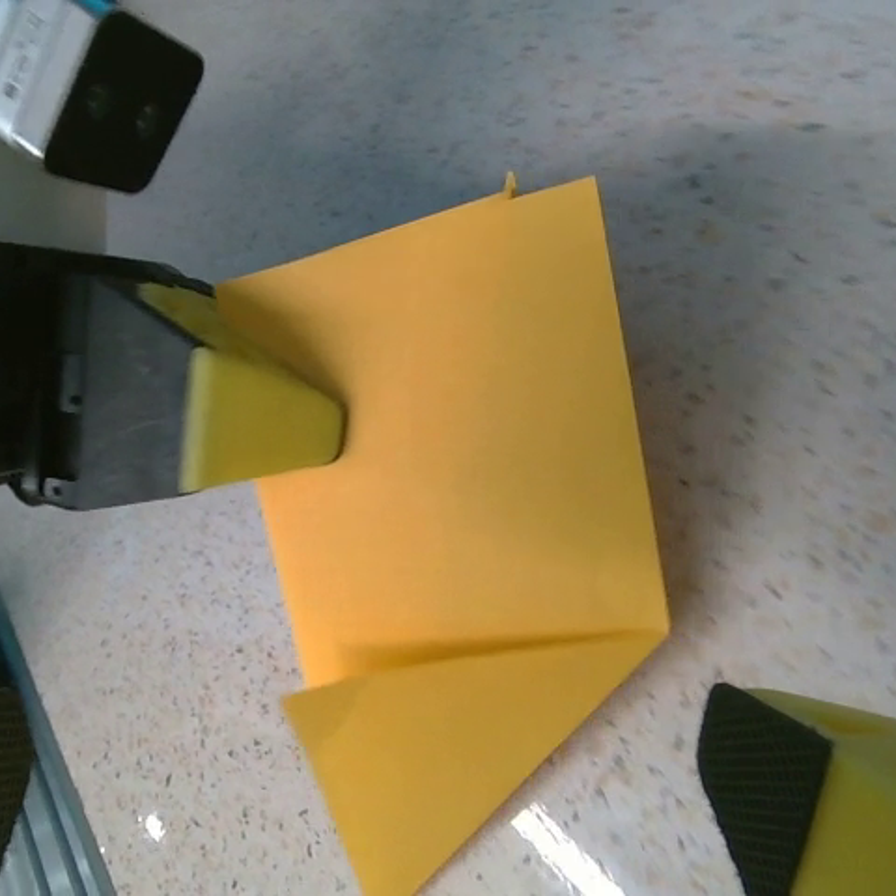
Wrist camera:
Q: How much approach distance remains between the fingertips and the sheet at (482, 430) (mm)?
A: I'd say 83 mm.
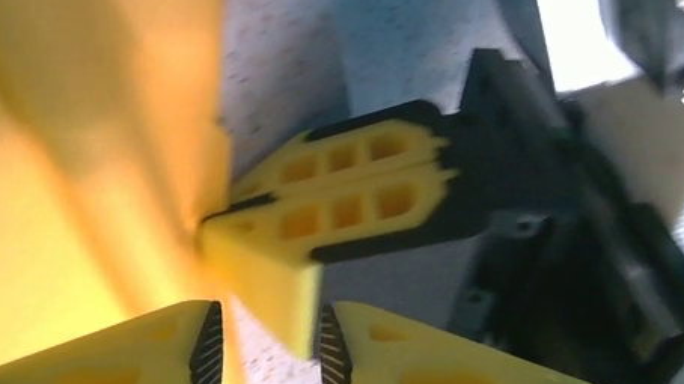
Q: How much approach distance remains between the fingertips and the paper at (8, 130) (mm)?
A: I'd say 32 mm.
